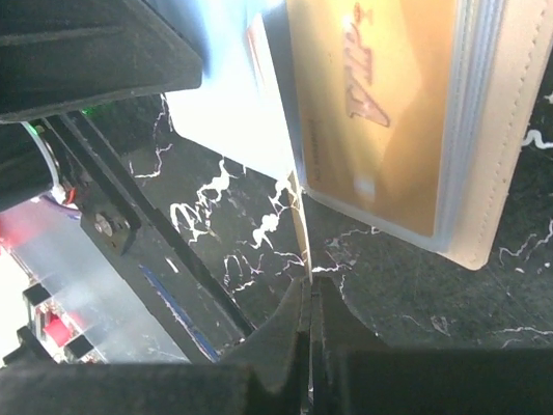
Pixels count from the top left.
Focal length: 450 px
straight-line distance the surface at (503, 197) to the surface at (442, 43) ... 4.9 cm
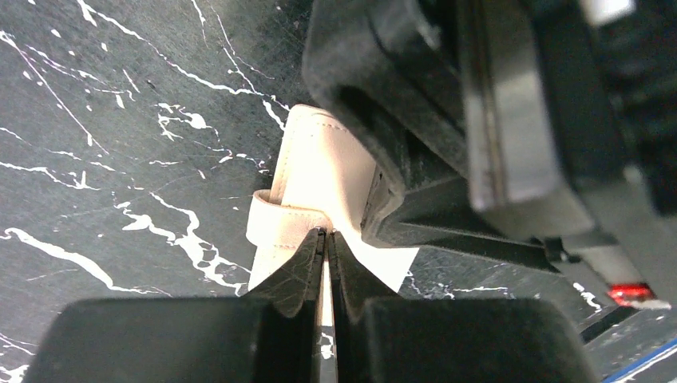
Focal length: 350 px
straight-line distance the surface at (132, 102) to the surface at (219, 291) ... 10.3 cm
